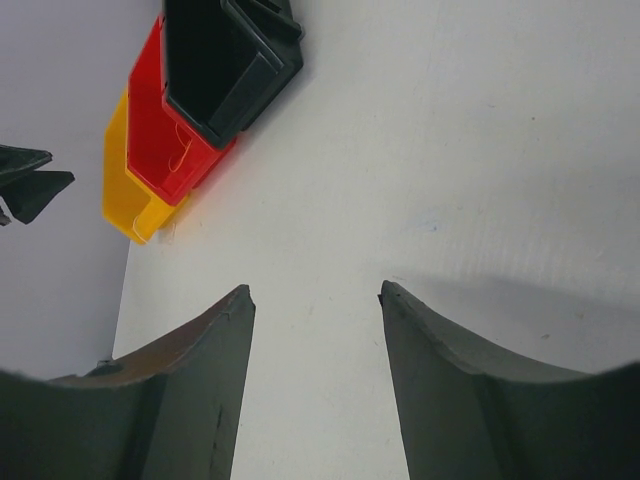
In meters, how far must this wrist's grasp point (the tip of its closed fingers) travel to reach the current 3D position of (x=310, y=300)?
0.146

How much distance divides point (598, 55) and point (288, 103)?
0.783ft

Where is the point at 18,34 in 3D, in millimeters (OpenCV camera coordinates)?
(-474, -330, 607)

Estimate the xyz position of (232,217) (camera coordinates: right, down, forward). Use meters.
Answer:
(-0.091, -0.029, 0.403)

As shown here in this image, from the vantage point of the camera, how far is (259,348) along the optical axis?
338 mm

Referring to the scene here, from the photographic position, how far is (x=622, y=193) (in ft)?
0.504

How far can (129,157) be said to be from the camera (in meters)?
0.440

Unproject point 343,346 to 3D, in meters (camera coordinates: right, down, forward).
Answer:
(0.015, 0.068, 0.262)

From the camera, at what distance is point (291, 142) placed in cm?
33.6

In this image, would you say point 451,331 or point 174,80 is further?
point 174,80

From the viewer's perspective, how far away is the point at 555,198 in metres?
0.172

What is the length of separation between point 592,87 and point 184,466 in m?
0.202

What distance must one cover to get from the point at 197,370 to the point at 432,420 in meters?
0.052

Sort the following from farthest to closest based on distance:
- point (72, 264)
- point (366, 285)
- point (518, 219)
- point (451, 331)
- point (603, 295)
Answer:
point (72, 264) > point (366, 285) > point (518, 219) > point (603, 295) > point (451, 331)

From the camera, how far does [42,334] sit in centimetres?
68.5

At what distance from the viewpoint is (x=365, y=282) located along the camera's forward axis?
253 millimetres

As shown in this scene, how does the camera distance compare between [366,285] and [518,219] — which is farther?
[366,285]

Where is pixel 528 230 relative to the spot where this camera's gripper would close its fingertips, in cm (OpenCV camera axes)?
(9.7, -2.5, 3.0)

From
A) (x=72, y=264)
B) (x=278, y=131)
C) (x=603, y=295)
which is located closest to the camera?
(x=603, y=295)

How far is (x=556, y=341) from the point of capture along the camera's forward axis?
0.543 ft

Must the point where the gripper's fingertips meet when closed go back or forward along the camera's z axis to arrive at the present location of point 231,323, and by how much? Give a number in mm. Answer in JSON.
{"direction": "back", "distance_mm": 38}

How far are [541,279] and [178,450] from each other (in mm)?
163

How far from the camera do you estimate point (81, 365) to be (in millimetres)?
732

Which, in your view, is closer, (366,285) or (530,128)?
(530,128)

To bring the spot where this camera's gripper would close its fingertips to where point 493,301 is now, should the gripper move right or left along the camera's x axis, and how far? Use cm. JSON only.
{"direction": "right", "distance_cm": 8.5}

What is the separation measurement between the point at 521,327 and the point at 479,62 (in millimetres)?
139

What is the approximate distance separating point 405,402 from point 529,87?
0.530 ft
